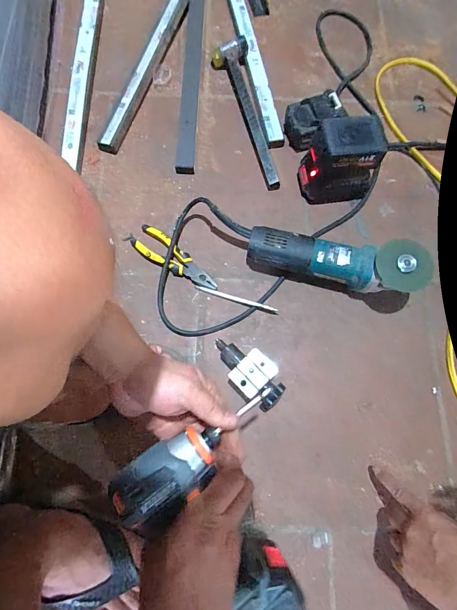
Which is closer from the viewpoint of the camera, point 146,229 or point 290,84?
point 146,229

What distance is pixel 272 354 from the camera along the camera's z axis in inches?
22.36

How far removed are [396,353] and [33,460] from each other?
607 mm

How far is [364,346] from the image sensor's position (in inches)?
22.46

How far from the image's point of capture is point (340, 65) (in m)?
0.736

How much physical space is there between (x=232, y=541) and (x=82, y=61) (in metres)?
0.889

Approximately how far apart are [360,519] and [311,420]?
0.157m

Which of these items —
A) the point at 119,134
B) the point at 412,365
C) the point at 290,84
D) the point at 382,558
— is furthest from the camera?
the point at 290,84

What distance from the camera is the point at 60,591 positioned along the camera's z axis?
0.420m

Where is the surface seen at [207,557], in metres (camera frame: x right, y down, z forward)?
(-0.018, 0.216, 0.282)

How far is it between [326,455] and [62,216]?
536mm

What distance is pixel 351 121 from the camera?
54.4cm

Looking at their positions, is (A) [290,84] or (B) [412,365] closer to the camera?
(B) [412,365]

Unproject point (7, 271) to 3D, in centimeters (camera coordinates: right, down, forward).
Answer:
(-7.1, -1.1, 10.5)

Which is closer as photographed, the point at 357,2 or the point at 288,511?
the point at 288,511

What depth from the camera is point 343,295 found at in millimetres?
593

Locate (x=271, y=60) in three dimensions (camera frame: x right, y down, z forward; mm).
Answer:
(95, -547, 740)

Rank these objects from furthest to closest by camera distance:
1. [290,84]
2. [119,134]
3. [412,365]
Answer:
1. [290,84]
2. [119,134]
3. [412,365]

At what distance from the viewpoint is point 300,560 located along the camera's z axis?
490mm

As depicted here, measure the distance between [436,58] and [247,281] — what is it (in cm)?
70.9

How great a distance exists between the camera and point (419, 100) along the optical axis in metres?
0.711

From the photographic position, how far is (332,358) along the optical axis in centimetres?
56.8

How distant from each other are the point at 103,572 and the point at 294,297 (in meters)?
0.485
